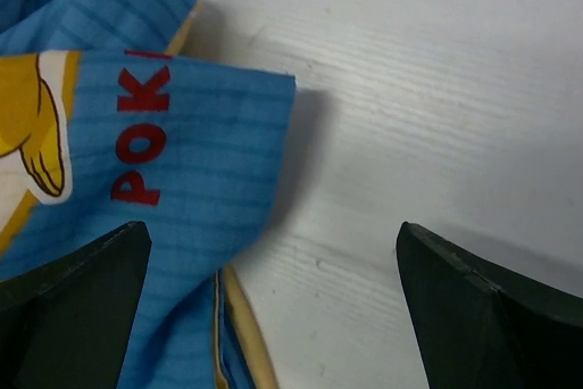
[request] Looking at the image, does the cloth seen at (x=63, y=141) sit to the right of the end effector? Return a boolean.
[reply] false
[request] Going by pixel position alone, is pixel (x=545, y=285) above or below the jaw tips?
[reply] below
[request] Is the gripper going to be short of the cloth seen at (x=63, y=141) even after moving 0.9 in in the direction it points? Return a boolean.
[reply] true
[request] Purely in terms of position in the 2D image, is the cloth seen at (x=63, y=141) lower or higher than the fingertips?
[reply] higher
